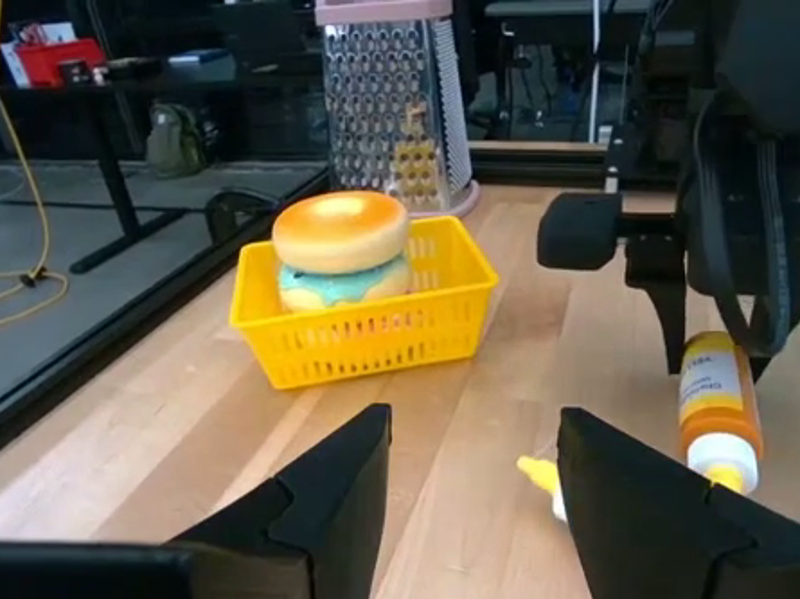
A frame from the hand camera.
**Question:** How far should the hand move laterally to line up with the donut located at (342,231)? Reply in plain English.
**Answer:** I need to move sideways to line up with the donut located at (342,231), and the move is 2.1 in left.

**Question:** How far should the hand move laterally to line up with the basket located at (414,330)? Reply in plain English.
**Answer:** I need to move sideways to line up with the basket located at (414,330), and the move is 0.5 in left.

**Question:** How much reach is still needed along the approach axis to get level with the donut located at (342,231)? Reply in plain English.
**Answer:** Projected onto the approach axis, the distance from the fingertips to the donut located at (342,231) comes to 9.1 in.

